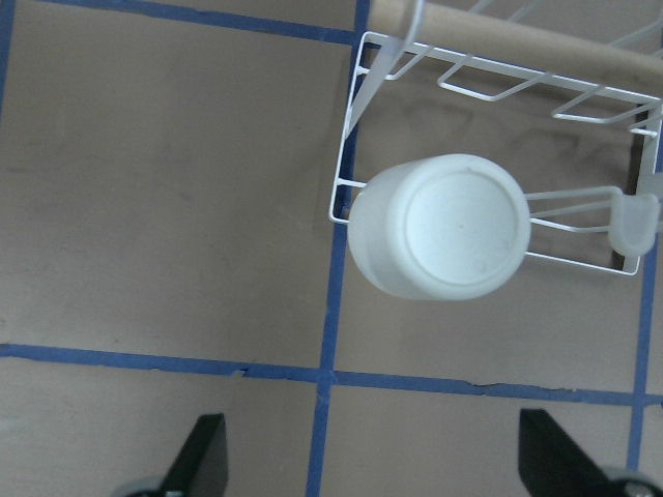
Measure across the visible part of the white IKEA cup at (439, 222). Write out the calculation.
Real span ≈ 5.5 cm
Opposite edges: (439, 156), (439, 299)
Span in the image = 299 − 156 = 143 px
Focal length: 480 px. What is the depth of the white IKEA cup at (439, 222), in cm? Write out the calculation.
Depth = focal length × real span / span in the image = 480 × 5.5 / 143 = 18.5 cm
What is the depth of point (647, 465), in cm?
36.0
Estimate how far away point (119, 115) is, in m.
0.324
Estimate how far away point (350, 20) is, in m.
0.339
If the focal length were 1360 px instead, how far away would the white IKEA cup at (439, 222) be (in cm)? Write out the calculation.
Depth = focal length × real span / span in the image = 1360 × 5.5 / 143 = 52.3 cm
